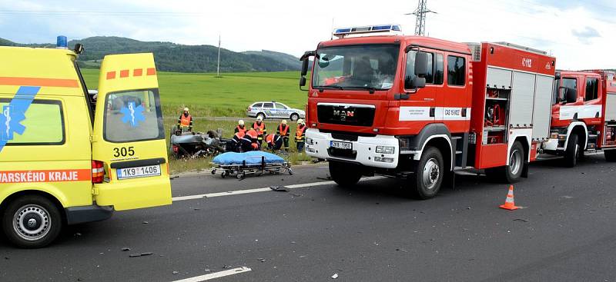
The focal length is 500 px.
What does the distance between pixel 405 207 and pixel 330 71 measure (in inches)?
109

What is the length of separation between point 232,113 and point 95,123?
3635 centimetres

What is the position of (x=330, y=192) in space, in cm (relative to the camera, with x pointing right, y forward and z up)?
(43, 963, -98)

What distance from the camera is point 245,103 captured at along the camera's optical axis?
54.4 metres

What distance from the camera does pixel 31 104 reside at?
5.61m

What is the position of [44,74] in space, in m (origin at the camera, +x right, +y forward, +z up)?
(-2.96, 5.66, 0.74)

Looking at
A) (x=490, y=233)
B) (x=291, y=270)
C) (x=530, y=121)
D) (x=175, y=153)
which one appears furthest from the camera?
(x=175, y=153)

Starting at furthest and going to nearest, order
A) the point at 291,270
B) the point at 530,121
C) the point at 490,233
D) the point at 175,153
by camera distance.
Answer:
the point at 175,153, the point at 530,121, the point at 490,233, the point at 291,270

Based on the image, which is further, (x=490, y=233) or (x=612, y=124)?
(x=612, y=124)

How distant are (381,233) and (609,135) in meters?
11.8

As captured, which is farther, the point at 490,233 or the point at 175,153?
the point at 175,153

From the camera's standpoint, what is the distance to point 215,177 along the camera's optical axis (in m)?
10.9

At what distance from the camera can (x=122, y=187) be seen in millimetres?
5867

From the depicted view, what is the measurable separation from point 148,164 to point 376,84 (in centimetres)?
412

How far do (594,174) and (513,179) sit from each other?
3.47 meters

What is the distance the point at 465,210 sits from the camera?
8422 mm

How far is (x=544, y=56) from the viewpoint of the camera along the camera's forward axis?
11.7 m

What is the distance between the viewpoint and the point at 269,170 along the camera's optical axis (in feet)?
37.5

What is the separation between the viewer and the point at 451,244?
6.39m

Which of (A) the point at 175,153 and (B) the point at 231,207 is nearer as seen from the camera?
(B) the point at 231,207

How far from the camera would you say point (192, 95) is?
5972 centimetres

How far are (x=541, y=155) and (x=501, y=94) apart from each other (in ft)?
27.4

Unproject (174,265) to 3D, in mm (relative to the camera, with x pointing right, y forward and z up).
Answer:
(-1406, 5309, -1312)
